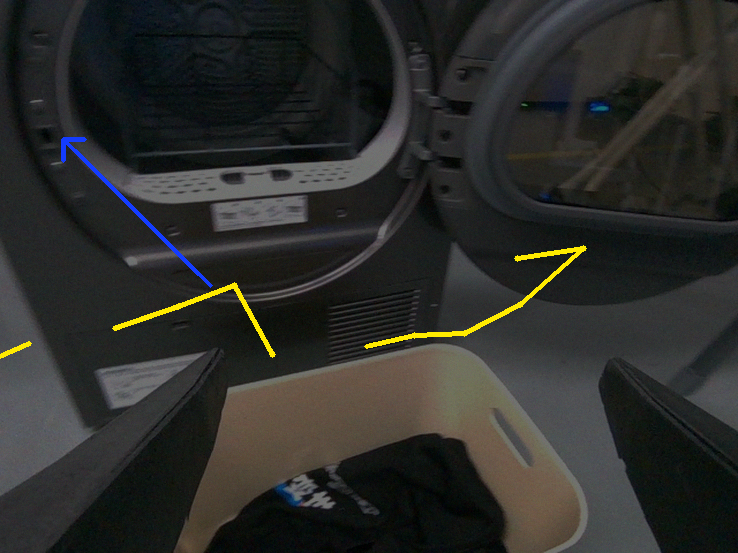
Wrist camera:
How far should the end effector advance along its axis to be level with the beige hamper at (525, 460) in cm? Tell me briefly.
Estimated 23.8 cm.
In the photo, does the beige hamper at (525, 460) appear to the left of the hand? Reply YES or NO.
NO
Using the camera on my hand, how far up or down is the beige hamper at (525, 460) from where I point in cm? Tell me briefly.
That's 32.7 cm down, gripper frame.
